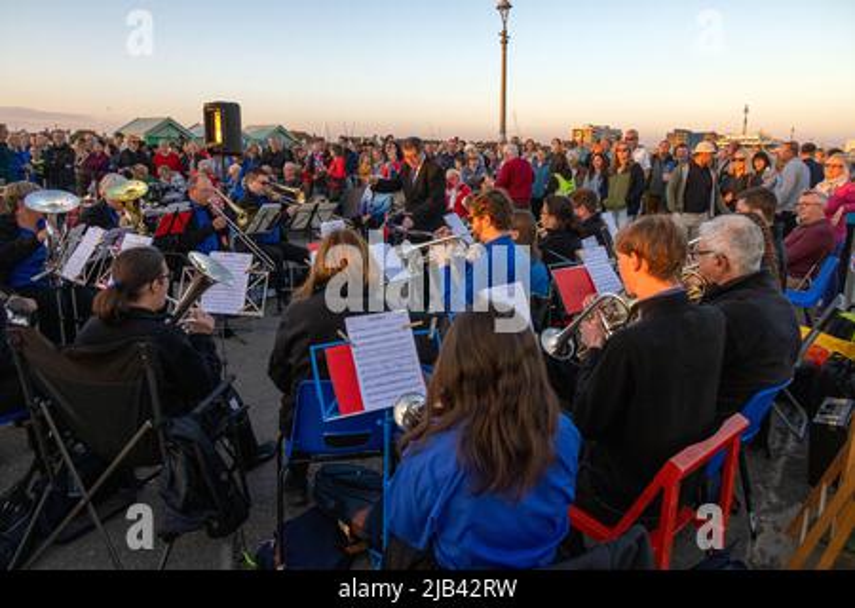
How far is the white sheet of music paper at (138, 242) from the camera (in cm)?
508.2
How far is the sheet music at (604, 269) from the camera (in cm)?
405.3
